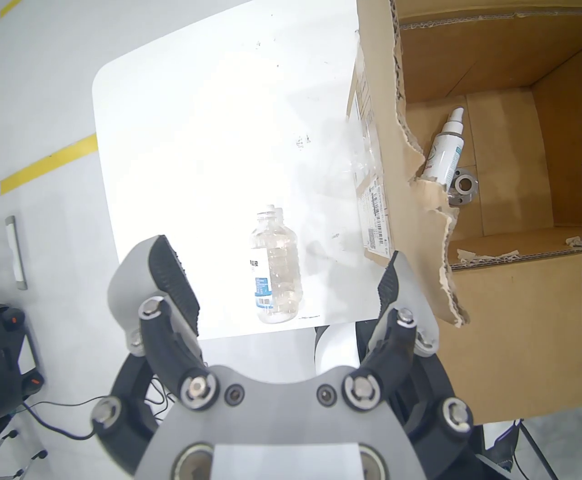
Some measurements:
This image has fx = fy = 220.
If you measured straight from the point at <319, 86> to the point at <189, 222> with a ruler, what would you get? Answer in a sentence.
The distance from the point at <319, 86> to the point at <189, 222> is 13 in.
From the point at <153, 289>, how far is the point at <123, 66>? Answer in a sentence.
The distance of the point at <153, 289> from the point at <123, 66> is about 23 in.
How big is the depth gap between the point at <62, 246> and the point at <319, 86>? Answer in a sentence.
Along the optical axis, the point at <62, 246> is offset behind the point at <319, 86> by 33 in.
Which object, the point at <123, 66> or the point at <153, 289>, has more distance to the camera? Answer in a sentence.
Of the two, the point at <123, 66> and the point at <153, 289>, the farther is the point at <123, 66>.
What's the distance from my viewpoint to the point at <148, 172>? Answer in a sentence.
Looking through the camera, the point at <148, 172> is about 16 in away.
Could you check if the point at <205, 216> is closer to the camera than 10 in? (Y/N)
N
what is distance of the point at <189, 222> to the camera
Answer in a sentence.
Along the camera's viewing axis, the point at <189, 222> is 16 in out.
